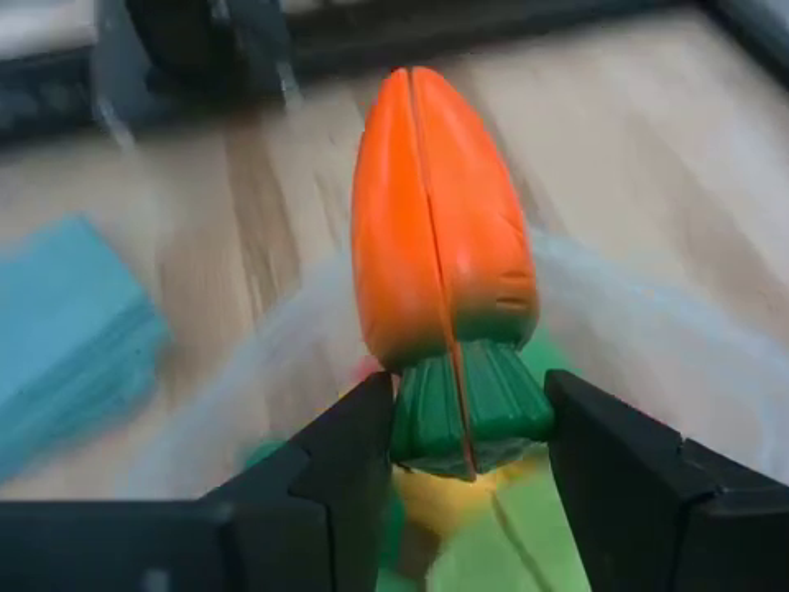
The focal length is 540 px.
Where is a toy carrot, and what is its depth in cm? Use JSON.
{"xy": [441, 254], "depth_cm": 9.6}
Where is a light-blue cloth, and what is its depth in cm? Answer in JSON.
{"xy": [25, 351], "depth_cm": 23.7}
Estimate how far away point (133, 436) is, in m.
0.234
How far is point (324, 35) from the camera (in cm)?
36.6
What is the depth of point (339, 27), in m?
0.372
